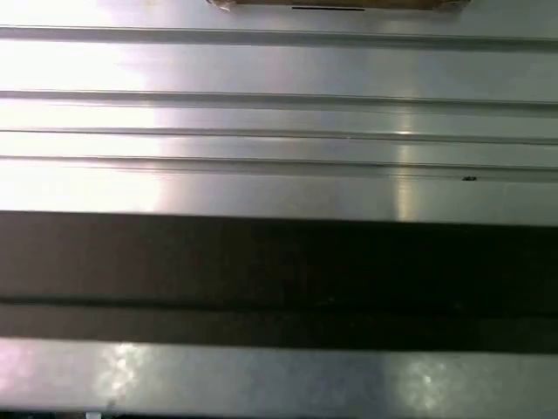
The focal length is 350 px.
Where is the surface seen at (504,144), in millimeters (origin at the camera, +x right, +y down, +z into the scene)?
(140, -42, 210)

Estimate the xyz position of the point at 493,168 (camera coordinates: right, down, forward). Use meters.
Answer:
(0.132, -0.028, 0.210)

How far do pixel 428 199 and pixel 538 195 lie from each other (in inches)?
2.67

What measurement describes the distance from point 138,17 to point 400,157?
18.3cm

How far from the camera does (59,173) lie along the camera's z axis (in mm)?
210

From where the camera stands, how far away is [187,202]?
8.35 inches

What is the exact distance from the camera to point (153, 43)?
0.213 metres

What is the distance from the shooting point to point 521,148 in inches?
8.28

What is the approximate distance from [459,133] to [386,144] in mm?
45

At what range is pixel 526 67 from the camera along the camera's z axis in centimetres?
21.0

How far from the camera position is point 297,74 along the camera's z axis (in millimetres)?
210

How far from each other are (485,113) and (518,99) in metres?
0.022

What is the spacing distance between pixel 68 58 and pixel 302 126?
0.493 ft

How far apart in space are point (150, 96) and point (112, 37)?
4.5 cm

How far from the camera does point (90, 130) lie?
0.210 meters

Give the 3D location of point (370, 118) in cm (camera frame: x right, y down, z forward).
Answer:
(5.7, -5.8, 21.0)

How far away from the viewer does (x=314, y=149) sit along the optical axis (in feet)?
0.691

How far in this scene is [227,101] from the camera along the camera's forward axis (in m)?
0.210
